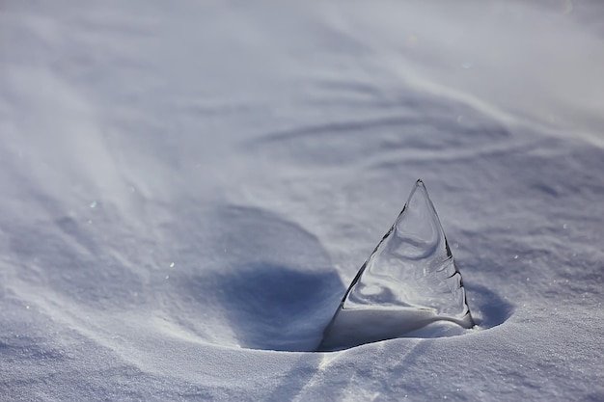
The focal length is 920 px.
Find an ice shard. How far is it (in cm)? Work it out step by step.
Location: (401, 282)
Edge pixels: (342, 348), (442, 228)
Size in the image = √((442 - 342)² + (348 - 228)²) = 156 px
Actual size ≈ 12.5 cm
Distance from the camera = focal length × actual size / size in the image = 920 × 12.5 / 156 = 73.7 cm
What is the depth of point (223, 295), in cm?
81.7
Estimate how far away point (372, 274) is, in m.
0.742
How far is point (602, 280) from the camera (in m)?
0.797
